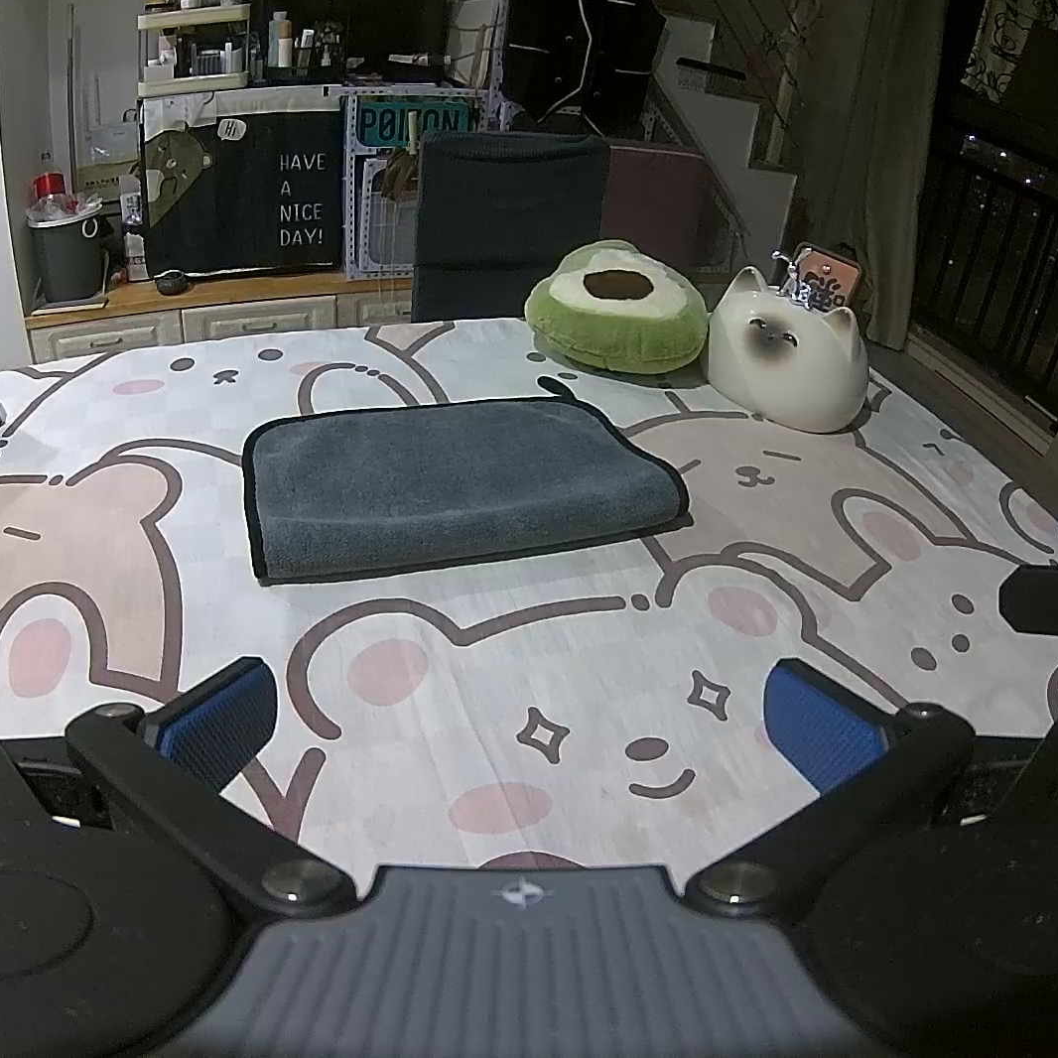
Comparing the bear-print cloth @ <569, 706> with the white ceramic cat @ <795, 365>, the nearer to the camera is the bear-print cloth.
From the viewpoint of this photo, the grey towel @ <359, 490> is 50.7cm away.
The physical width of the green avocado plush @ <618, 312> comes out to 15.9cm.
